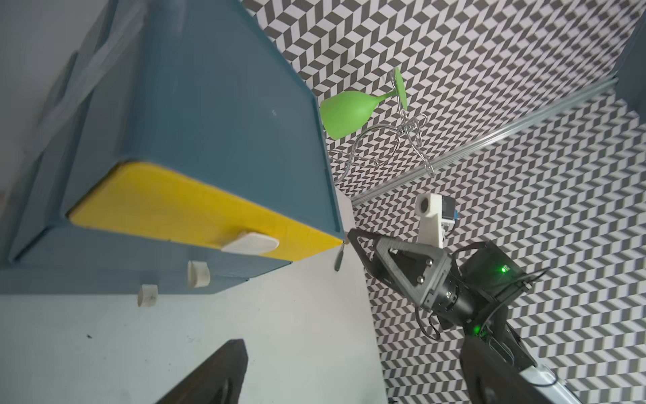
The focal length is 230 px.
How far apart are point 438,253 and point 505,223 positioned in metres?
0.651

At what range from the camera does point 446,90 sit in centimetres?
65.2

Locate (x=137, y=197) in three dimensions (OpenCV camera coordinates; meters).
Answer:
(-0.097, -0.007, 0.109)

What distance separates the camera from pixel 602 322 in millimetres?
564

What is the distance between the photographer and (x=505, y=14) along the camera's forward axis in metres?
0.506

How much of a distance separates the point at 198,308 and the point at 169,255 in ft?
0.578

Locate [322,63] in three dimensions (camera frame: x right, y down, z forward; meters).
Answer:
(-0.033, -0.328, 0.532)

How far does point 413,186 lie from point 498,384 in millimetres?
929

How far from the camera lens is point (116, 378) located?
0.223 metres

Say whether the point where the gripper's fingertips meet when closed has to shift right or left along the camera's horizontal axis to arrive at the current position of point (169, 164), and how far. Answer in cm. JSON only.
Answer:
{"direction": "left", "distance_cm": 7.5}

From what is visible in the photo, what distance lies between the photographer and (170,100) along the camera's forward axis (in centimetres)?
11.3

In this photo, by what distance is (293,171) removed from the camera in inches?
7.55

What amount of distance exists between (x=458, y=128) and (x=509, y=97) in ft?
0.508

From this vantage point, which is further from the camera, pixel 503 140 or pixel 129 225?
pixel 503 140

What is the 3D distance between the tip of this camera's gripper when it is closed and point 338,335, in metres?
0.566

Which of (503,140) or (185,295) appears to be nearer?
(185,295)

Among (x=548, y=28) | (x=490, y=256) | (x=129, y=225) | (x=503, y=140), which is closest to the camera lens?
(x=129, y=225)

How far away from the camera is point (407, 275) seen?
258 millimetres

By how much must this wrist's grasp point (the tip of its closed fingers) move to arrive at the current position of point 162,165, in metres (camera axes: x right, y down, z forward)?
(-0.076, -0.069, 0.003)

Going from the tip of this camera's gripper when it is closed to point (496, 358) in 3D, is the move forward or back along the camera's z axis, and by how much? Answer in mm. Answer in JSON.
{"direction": "back", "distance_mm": 19}

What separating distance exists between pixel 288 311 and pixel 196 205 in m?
0.390

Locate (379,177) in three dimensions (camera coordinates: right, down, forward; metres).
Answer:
(0.181, -0.135, 0.957)

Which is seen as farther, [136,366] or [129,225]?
[136,366]

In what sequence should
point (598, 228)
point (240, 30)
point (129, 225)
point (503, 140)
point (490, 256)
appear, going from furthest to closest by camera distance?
point (503, 140) > point (598, 228) > point (490, 256) > point (240, 30) > point (129, 225)

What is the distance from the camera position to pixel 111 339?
0.227 metres

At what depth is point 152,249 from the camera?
16.0 cm

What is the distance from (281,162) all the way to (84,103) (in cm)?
12.1
